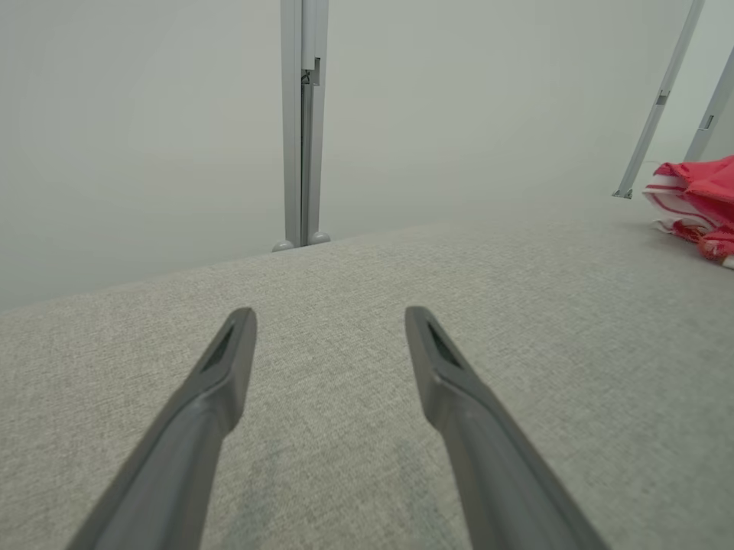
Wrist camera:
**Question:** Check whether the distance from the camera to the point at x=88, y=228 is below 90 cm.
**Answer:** Yes

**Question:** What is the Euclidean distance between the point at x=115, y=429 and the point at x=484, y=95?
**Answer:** 78.1 cm

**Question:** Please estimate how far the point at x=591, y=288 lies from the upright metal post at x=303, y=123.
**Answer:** 46.5 cm

